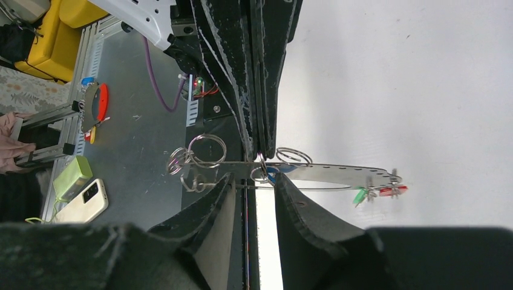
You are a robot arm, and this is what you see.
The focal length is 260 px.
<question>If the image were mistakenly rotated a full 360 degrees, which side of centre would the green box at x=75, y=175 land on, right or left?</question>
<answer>left</answer>
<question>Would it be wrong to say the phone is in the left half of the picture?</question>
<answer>no</answer>
